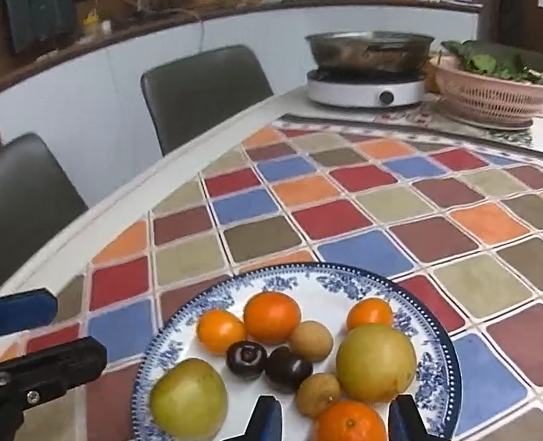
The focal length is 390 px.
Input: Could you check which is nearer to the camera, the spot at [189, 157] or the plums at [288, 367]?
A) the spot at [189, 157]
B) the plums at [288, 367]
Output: B
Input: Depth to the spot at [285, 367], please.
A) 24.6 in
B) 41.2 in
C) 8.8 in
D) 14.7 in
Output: C
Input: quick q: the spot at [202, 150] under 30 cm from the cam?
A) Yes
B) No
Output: B
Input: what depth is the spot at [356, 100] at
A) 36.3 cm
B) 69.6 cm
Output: B
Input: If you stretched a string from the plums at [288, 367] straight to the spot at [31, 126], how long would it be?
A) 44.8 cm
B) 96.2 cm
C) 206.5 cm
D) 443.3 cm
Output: B
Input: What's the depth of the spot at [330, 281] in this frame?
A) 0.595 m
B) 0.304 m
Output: B
